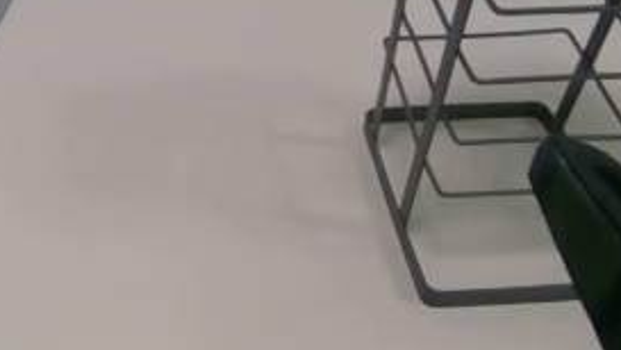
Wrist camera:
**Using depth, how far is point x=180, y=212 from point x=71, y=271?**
Approximately 72 millimeters

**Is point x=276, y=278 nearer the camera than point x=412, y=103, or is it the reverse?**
Point x=276, y=278

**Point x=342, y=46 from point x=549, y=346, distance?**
Approximately 276 millimeters

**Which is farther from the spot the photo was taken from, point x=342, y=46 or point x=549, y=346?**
Point x=342, y=46

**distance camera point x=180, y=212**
Approximately 414 millimeters

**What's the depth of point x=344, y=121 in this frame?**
Approximately 488 millimeters

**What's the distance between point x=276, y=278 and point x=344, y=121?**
Approximately 142 millimeters

